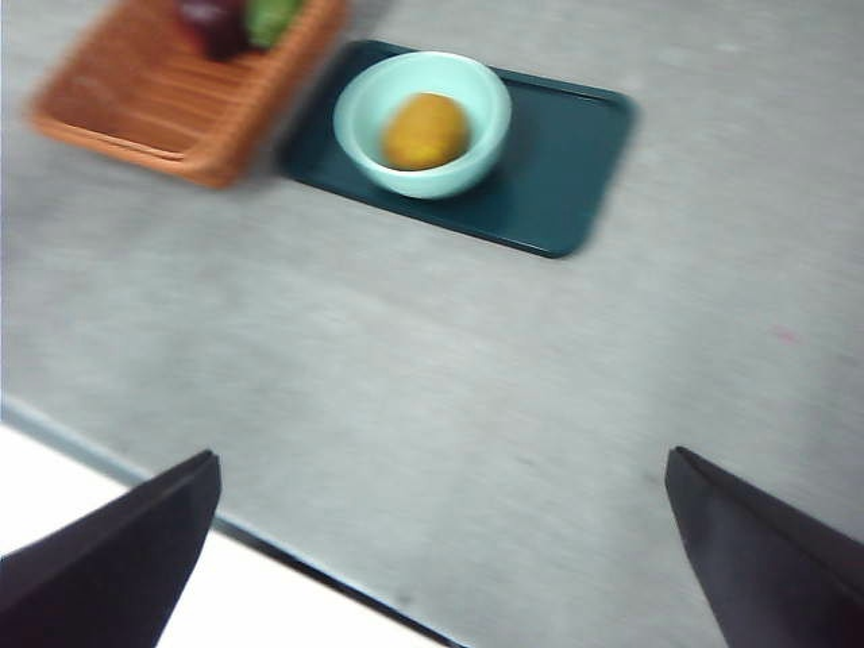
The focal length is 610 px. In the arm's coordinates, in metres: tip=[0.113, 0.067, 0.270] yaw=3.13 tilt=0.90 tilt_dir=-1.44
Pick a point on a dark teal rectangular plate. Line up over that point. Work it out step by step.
Dark teal rectangular plate: at (535, 205)
Going straight down, the gripper lands at: (519, 596)
Offset right in the image: about 0.027 m
Offset up in the image: about 0.267 m
Image right, in the arm's axes = (cos(yaw), sin(yaw)) = (cos(3.13), sin(3.13)) = (-1.000, 0.012)
Image up, in the arm's axes = (-sin(yaw), cos(yaw)) = (-0.012, -1.000)
Move = offset right * image right + offset up * image up = 0.027 * (-1.000, 0.012) + 0.267 * (-0.012, -1.000) = (-0.030, -0.267) m
Target = tip + move = (0.113, 0.067) + (-0.030, -0.267) = (0.083, -0.200) m
Distance to move = sqrt((-0.030)^2 + (-0.267)^2) = 0.269 m
Lined up already (within 0.02 m)? 0.269 >= 0.02, so no
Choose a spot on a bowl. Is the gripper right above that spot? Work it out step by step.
Bowl: at (370, 100)
Going straight down, the gripper lands at: (519, 596)
Offset right in the image: about -0.092 m
Offset up in the image: about 0.343 m
Image right, in the arm's axes = (cos(yaw), sin(yaw)) = (cos(3.13), sin(3.13)) = (-1.000, 0.012)
Image up, in the arm's axes = (-sin(yaw), cos(yaw)) = (-0.012, -1.000)
Move = offset right * image right + offset up * image up = -0.092 * (-1.000, 0.012) + 0.343 * (-0.012, -1.000) = (0.088, -0.344) m
Target = tip + move = (0.113, 0.067) + (0.088, -0.344) = (0.201, -0.277) m
Distance to move = sqrt(0.088^2 + (-0.344)^2) = 0.355 m
Lined up (within 0.02 m)? 0.355 >= 0.02, so no
